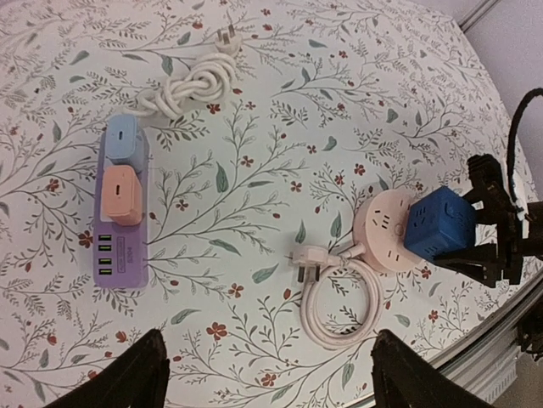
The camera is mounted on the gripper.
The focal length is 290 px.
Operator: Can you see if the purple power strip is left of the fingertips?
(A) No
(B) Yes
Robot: B
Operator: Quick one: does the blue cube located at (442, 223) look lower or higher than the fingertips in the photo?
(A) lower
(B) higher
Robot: B
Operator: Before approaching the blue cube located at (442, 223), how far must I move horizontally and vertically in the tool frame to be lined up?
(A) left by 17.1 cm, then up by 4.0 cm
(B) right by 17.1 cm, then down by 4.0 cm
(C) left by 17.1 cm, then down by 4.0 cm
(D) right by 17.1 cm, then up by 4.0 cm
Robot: B
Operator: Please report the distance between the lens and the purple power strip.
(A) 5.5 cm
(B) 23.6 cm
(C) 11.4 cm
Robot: B
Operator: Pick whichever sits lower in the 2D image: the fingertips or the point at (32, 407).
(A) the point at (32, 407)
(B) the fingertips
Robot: A
